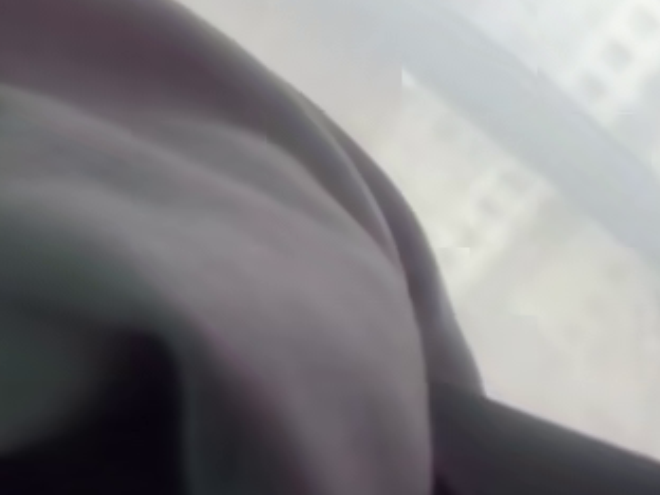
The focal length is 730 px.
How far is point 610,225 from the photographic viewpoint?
1.908 ft

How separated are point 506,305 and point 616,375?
0.13 metres

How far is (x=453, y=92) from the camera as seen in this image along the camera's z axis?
58.1cm

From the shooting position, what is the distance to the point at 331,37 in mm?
599

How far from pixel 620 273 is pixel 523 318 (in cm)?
9.9

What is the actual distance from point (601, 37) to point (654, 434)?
38.6cm

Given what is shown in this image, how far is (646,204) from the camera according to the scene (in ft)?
1.84

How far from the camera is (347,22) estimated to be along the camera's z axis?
1.931ft

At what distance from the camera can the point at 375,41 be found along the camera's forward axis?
0.59 m

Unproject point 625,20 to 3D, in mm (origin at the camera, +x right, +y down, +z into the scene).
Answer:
(227, -172, 507)

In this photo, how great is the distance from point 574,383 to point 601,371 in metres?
0.03

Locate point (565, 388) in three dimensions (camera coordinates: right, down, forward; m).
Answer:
(0.223, 0.136, 0.658)

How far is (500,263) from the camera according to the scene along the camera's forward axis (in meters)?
0.63

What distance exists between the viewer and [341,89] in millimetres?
616

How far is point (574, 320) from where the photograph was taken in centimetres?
62.9

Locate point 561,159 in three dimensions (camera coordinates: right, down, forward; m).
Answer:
(0.190, -0.070, 0.573)
